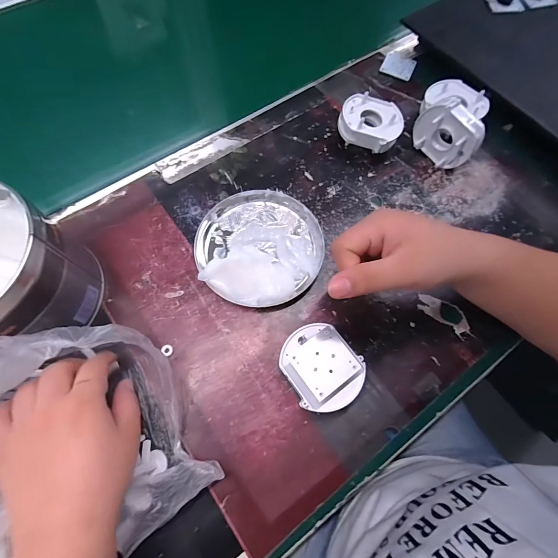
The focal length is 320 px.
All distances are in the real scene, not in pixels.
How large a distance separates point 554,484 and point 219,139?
446 mm

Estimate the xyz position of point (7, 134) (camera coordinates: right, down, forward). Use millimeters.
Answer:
(-527, -280, 615)

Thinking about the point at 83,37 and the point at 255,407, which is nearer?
the point at 255,407

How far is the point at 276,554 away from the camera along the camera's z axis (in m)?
0.24

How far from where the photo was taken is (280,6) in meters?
0.90

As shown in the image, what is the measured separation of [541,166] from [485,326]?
0.22 metres

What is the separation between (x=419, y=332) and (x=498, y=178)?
21.7 cm

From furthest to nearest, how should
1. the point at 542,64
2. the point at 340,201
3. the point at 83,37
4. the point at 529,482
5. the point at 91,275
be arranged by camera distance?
the point at 83,37 > the point at 542,64 > the point at 340,201 > the point at 91,275 > the point at 529,482

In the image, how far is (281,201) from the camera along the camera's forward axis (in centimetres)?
35.1

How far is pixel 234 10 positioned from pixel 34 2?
0.63 metres

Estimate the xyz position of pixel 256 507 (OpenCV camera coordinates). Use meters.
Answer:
(-0.018, 0.181, 0.252)

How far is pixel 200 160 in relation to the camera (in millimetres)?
375

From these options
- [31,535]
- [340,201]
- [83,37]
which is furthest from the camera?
[83,37]

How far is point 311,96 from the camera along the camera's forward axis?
16.39 inches

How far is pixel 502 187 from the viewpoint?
36.5 cm

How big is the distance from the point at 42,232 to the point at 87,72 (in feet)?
2.01

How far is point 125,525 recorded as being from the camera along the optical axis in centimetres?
23.6

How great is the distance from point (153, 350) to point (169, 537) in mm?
142

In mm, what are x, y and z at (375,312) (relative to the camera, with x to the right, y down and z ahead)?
(95, 33, 311)

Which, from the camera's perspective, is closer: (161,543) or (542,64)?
(161,543)

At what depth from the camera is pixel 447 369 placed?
11.45 inches

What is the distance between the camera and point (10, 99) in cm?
59.4

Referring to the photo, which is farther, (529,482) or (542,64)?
(542,64)
